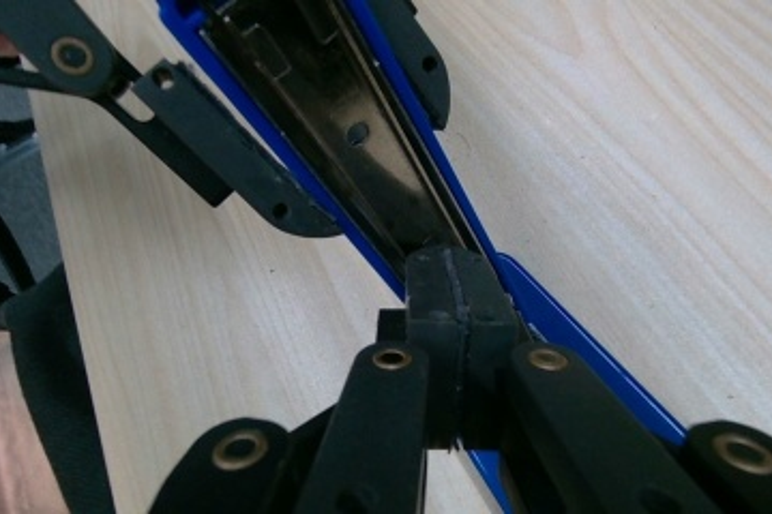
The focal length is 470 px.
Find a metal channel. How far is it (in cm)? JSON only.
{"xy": [290, 48], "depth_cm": 7.3}
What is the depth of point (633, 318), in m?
0.152
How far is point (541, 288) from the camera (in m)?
0.154
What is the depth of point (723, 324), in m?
0.146
